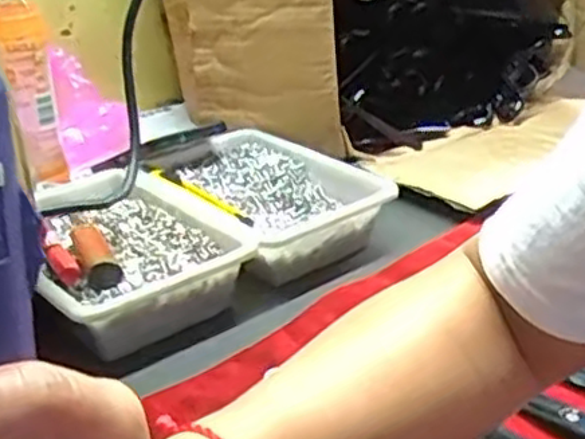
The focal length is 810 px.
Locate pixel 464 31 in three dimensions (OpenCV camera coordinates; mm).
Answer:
(197, -214, 947)

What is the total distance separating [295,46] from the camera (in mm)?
737

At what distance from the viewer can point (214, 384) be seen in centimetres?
50.5

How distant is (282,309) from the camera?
0.59m

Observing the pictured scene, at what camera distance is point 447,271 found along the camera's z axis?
1.241 ft

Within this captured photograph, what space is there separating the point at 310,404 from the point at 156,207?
37.5cm

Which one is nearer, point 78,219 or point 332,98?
point 78,219

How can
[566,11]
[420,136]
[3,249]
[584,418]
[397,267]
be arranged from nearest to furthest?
1. [3,249]
2. [584,418]
3. [397,267]
4. [420,136]
5. [566,11]

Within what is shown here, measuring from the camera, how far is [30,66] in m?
0.74

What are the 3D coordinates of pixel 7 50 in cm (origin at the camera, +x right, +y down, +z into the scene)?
(-24.3, -14.3, 70.0)

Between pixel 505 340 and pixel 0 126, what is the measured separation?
9.59 inches

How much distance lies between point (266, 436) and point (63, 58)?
60.6 centimetres

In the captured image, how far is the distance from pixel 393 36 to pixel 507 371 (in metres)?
0.59

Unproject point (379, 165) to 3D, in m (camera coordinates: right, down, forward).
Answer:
(0.085, -0.052, 0.808)

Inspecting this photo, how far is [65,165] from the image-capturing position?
2.545 feet

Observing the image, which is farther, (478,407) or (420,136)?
(420,136)

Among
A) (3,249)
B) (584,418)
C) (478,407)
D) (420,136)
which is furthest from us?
(420,136)

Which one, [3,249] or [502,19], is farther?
[502,19]

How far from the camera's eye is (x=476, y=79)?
3.198 ft

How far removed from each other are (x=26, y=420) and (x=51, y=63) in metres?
0.64

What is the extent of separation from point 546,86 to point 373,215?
44.4 centimetres

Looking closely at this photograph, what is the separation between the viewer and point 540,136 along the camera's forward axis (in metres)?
0.88

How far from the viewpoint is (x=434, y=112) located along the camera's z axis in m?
0.96
